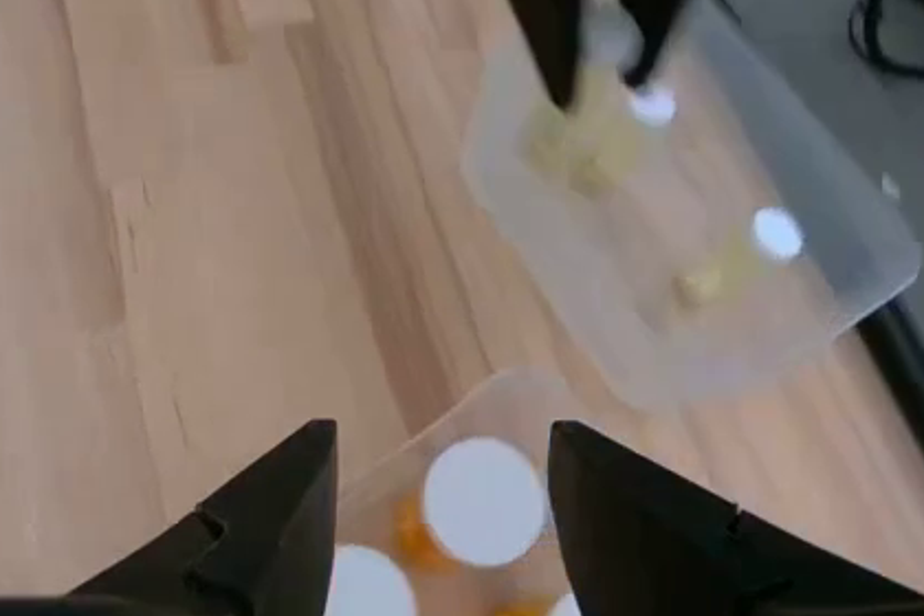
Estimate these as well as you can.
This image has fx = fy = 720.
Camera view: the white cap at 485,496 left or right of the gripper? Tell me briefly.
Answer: Looks like right.
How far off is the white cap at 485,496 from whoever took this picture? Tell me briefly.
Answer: Roughly 253 mm from the viewpoint.
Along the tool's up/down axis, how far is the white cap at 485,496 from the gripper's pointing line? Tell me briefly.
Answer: 90 mm down in the wrist view.
